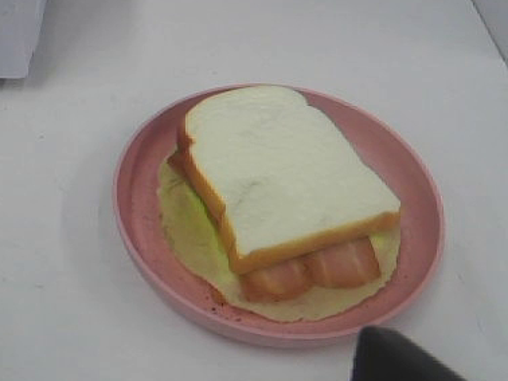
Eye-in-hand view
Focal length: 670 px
Prompt: Left of the end effector or right of it, where's the round pink plate at (x=137, y=196)?
Response: left

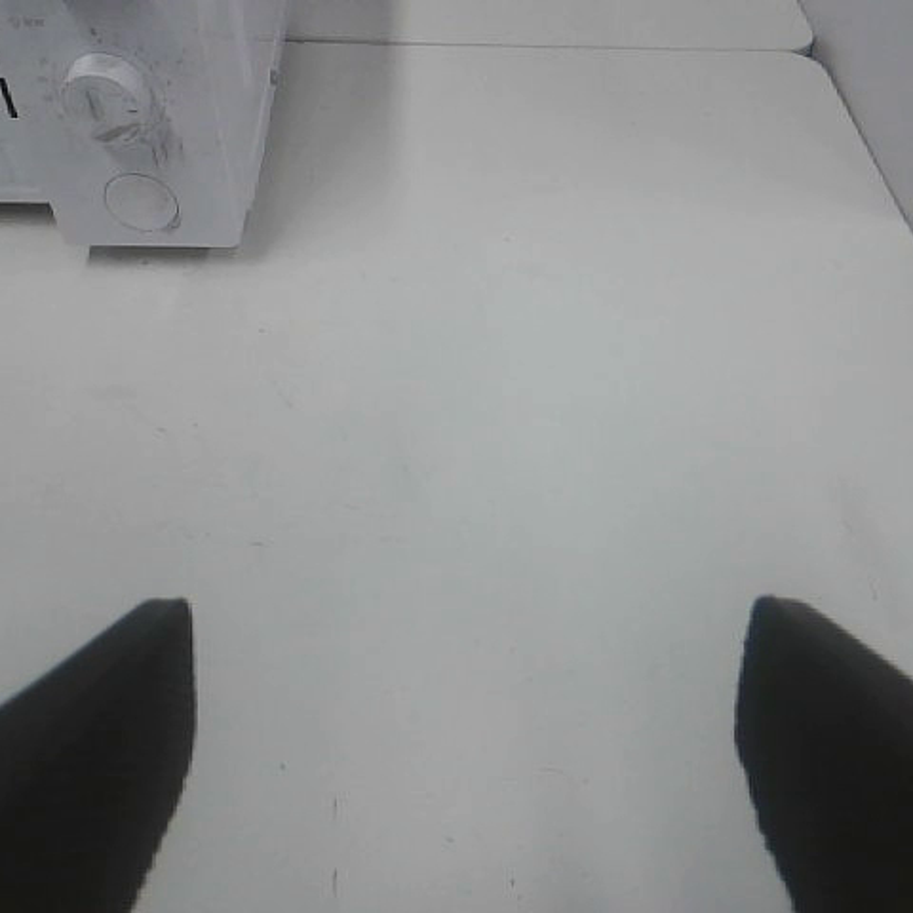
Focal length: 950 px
Prompt: Left of the end effector or right of it, where's the knob?
Response: left

